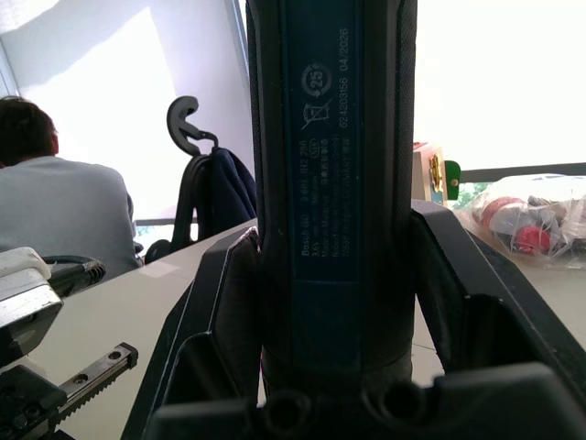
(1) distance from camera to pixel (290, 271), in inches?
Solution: about 3 inches
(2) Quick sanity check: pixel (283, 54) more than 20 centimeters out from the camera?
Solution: no
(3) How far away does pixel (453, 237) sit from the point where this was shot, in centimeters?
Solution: about 7 centimeters
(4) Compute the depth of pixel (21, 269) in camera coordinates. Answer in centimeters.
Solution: about 13 centimeters
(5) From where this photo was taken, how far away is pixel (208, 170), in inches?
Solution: about 40 inches
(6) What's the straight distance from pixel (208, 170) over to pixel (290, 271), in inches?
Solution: about 38 inches
